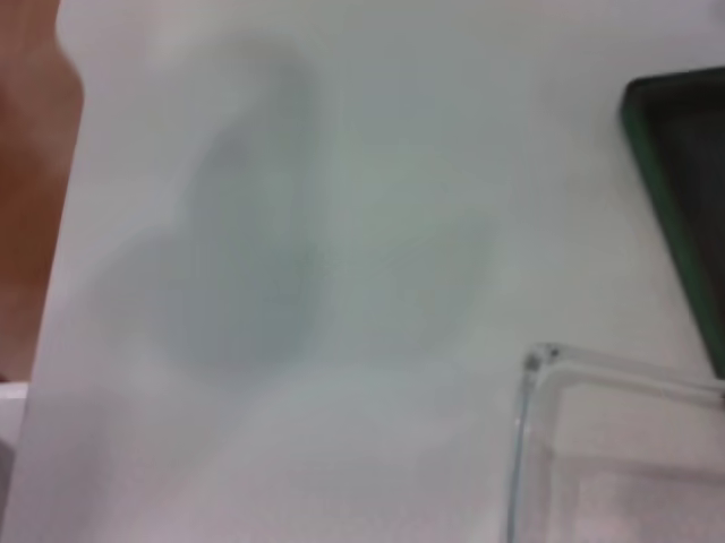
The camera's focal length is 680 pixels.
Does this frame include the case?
yes
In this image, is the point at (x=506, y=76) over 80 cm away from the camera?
no
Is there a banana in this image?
no
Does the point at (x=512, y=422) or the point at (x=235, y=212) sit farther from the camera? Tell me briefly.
the point at (x=235, y=212)
